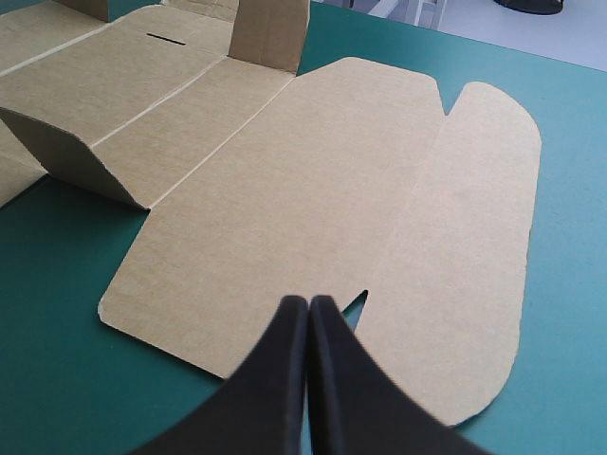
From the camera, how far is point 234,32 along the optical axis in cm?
58.2

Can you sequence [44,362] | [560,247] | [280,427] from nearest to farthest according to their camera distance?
[280,427], [44,362], [560,247]

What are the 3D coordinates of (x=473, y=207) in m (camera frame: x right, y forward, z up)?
(0.149, 0.410, -0.001)

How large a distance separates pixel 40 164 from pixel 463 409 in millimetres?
381

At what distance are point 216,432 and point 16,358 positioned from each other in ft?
0.889

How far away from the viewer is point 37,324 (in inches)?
11.61

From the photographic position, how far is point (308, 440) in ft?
0.789

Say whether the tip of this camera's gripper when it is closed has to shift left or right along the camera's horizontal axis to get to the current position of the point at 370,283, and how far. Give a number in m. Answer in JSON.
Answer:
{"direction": "right", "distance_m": 0.048}

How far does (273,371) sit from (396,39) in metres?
0.665

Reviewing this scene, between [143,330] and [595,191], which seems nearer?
[143,330]

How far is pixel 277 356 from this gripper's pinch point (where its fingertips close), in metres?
0.035

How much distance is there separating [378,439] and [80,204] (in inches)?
14.51

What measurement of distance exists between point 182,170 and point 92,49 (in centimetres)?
27.0

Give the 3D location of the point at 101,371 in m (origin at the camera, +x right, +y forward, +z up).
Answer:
(-0.117, 0.276, -0.097)

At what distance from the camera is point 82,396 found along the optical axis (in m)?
0.264

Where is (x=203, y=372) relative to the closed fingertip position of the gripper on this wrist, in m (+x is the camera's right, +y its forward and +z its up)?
(-0.060, 0.157, -0.067)

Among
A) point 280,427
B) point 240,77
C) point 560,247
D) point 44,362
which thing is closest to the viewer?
point 280,427

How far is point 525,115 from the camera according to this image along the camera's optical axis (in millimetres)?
538

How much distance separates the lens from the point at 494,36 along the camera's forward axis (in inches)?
100.73

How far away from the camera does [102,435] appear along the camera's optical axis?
249 millimetres

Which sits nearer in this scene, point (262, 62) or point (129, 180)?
point (129, 180)

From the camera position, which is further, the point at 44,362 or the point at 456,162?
the point at 456,162

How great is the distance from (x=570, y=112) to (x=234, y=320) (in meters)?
0.468

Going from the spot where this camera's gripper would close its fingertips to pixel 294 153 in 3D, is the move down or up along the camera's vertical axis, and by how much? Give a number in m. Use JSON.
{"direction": "up", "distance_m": 0.083}

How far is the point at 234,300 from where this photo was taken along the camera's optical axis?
31.8cm

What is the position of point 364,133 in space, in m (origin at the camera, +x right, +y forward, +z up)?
(0.065, 0.486, 0.075)

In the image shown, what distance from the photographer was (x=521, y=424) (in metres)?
0.271
